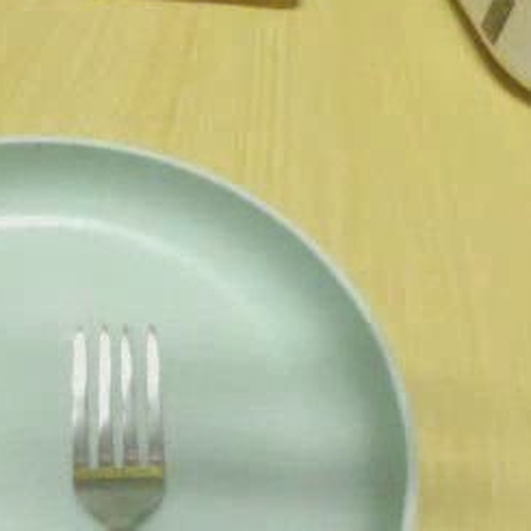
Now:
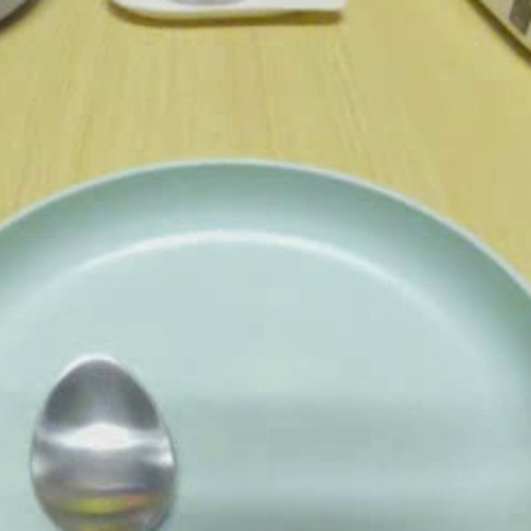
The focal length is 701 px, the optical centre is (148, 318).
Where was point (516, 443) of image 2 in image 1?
[326, 490]
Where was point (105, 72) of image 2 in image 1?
[29, 35]
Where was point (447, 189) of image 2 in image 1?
[348, 197]
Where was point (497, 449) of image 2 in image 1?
[302, 493]
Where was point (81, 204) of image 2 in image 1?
out of view
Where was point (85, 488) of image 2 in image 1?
out of view
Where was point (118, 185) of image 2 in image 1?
out of view
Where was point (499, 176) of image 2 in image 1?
[414, 190]
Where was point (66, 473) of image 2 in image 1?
out of view
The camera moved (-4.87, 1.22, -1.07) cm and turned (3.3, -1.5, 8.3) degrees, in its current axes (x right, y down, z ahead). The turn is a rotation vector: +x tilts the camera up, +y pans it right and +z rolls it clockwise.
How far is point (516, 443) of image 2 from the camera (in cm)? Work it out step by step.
In image 1: (326, 490)
Lens distortion: too large to triangulate
Depth by eye ≈ 18.2 cm
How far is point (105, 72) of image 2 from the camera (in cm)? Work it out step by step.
In image 1: (29, 35)
Lens distortion: too large to triangulate
Depth by eye ≈ 33.9 cm
